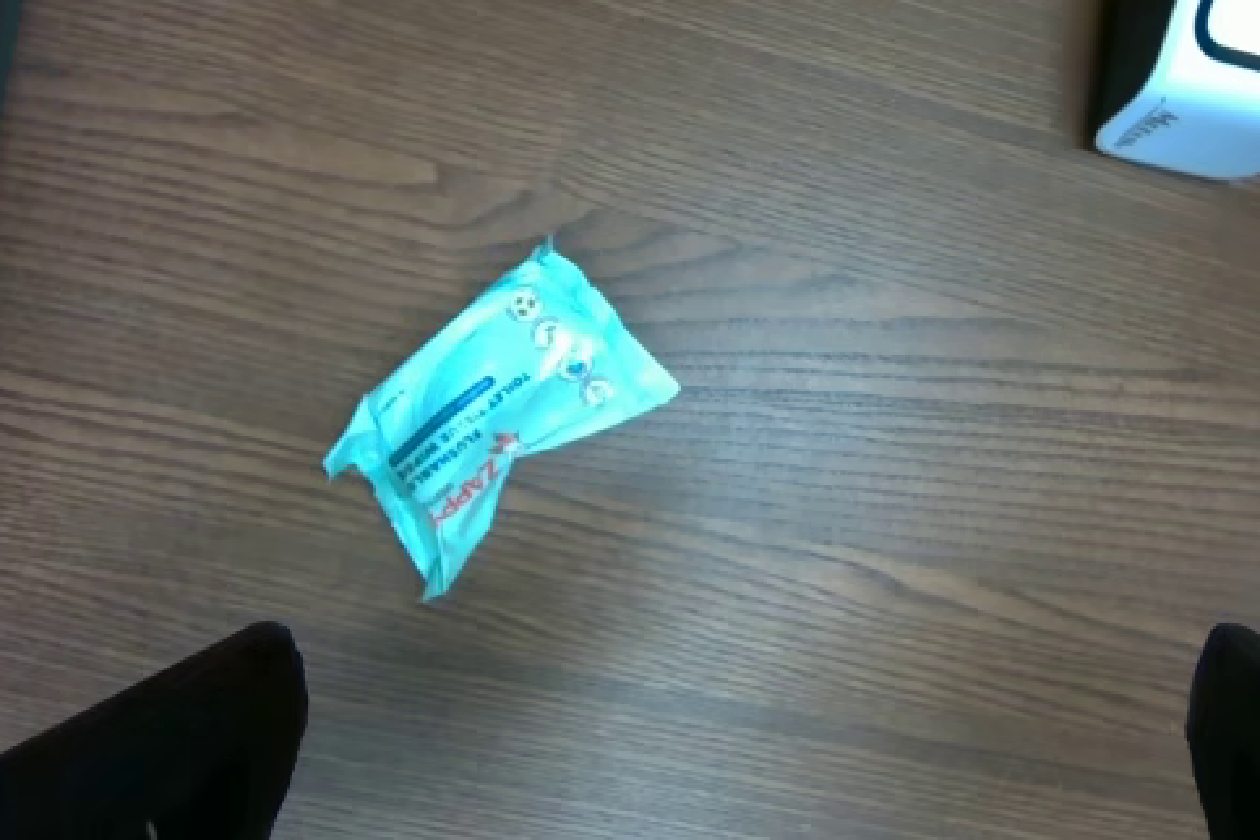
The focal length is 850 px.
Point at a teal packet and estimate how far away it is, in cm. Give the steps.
Pixel: (533, 371)
Opposite edges: (384, 509), (615, 313)
Size in the image = √((615 − 384)² + (509 − 313)²) = 303 px
True size ≈ 11.8 cm
Distance = focal length × true size ÷ size in the image = 850 × 11.8 ÷ 303 = 33.1 cm
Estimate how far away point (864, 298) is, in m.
0.382
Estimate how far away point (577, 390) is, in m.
0.333
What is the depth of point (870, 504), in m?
0.374
